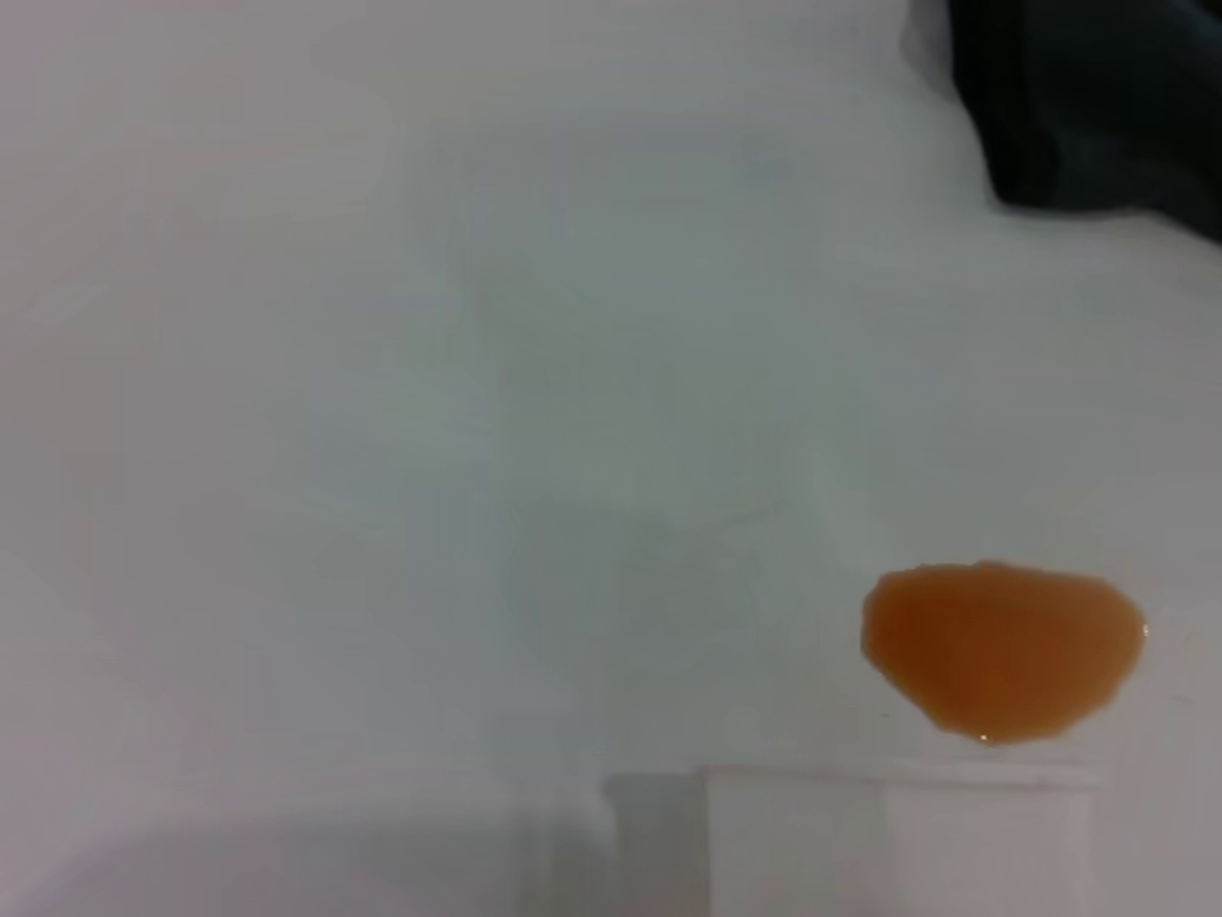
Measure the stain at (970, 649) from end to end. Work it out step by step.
Actual span ≈ 5.5 cm
Edge pixels: (862, 633), (1130, 673)
Apparent span = √((1130 − 862)² + (673 − 633)²) = 271 px
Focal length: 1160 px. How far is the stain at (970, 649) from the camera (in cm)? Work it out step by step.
Depth = focal length × actual span / apparent span = 1160 × 5.5 / 271 = 23.5 cm
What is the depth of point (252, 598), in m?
0.244
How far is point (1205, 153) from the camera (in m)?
0.288
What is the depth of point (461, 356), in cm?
27.4
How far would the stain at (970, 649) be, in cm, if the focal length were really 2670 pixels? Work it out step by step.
Depth = focal length × actual span / apparent span = 2670 × 5.5 / 271 = 54.2 cm
